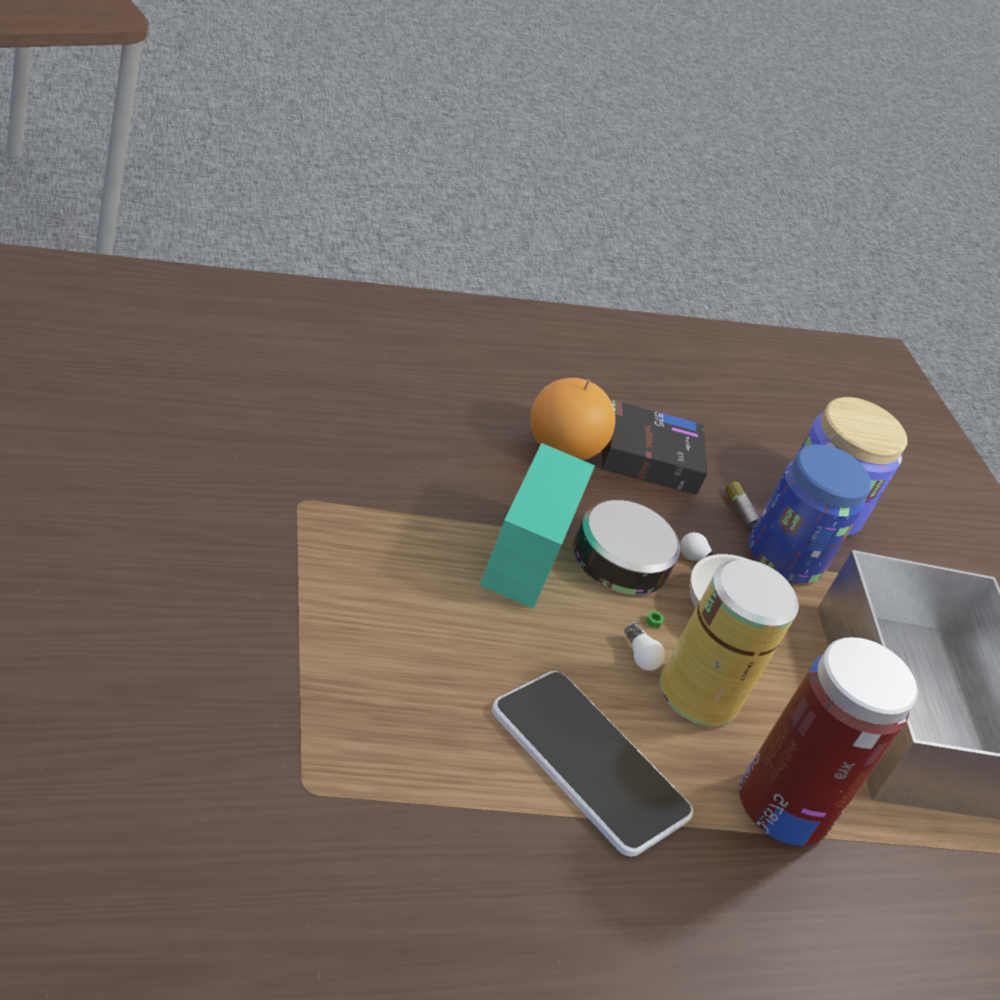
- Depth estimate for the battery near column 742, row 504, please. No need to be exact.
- The camera is 135 centimetres from the battery near column 742, row 504.
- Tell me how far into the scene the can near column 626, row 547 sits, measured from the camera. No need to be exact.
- Maybe 122 centimetres.
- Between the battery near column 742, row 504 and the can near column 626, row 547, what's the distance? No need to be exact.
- Around 18 centimetres.
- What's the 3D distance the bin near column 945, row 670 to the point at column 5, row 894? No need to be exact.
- Approximately 78 centimetres.
